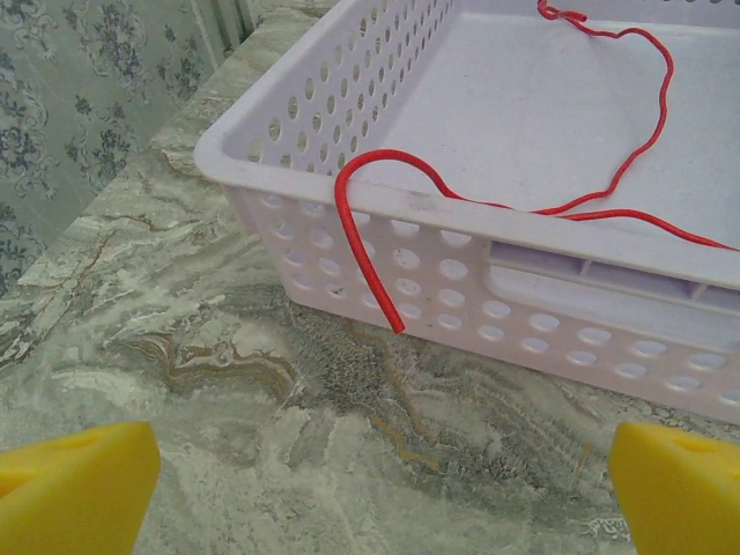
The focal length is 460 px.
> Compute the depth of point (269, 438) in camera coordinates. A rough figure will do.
roughly 0.16 m
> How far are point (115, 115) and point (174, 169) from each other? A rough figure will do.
roughly 0.12 m
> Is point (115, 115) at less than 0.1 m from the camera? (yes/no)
no
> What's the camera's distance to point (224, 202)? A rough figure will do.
roughly 0.25 m
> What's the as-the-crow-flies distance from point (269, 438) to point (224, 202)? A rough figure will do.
roughly 0.14 m
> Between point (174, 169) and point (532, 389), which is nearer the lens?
point (532, 389)
